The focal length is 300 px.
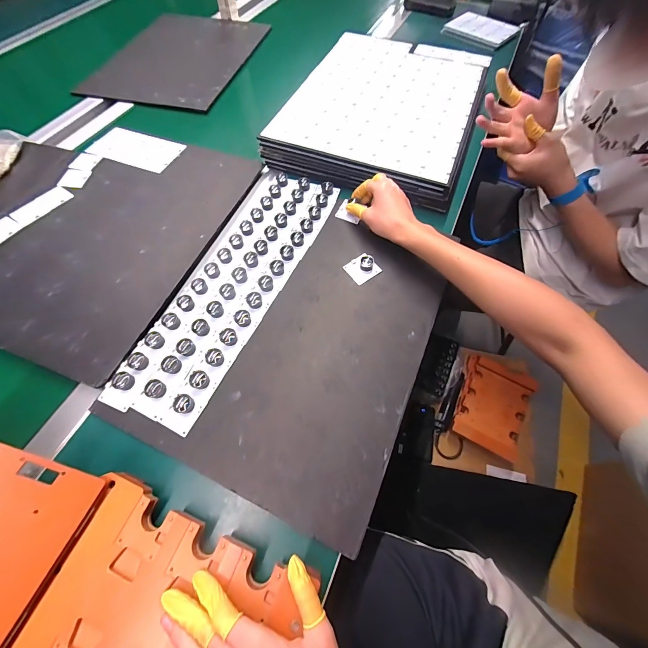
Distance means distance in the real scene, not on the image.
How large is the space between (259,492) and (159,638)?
0.440 ft

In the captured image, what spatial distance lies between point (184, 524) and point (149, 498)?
0.159 feet

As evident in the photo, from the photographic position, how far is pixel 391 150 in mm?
538

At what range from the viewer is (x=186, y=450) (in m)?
0.356

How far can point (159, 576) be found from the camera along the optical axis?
10.98 inches

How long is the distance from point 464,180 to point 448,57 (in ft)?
1.137

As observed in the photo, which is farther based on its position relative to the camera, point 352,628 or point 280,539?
point 352,628

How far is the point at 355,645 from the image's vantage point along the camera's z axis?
37.4 cm

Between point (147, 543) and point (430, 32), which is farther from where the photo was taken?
point (430, 32)

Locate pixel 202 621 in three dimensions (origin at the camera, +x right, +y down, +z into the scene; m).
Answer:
(-0.103, 0.252, 0.252)

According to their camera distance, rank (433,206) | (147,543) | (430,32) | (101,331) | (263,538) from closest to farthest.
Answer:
(147,543) < (263,538) < (101,331) < (433,206) < (430,32)

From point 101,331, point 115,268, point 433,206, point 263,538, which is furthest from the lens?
point 433,206

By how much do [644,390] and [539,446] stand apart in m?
0.973

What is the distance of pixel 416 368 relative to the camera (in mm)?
401

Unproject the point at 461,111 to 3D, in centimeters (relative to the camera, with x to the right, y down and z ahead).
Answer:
(27.5, -42.4, 59.1)

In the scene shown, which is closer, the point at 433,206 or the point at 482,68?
the point at 433,206

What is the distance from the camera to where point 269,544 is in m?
0.322

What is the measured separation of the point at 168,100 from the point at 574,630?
1.200 metres

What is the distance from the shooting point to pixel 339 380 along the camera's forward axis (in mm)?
396

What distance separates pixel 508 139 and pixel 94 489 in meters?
0.715

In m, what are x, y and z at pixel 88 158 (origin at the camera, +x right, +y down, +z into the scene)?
(-0.463, -0.325, 0.582)

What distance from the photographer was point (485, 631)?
1.224ft

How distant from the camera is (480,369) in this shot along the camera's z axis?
2.938 ft
